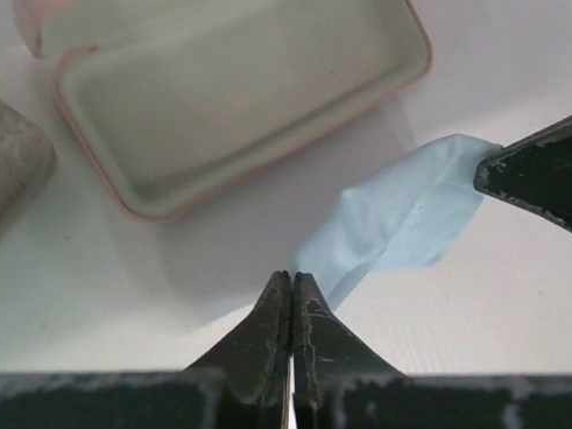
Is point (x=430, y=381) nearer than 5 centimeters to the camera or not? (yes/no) yes
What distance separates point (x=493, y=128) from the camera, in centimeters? around 27.0 centimeters
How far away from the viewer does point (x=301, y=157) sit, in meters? around 0.225 meters
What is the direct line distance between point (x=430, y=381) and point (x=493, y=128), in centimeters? around 26.5 centimeters
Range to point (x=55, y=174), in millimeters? around 186 millimeters
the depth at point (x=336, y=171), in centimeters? around 23.1 centimeters
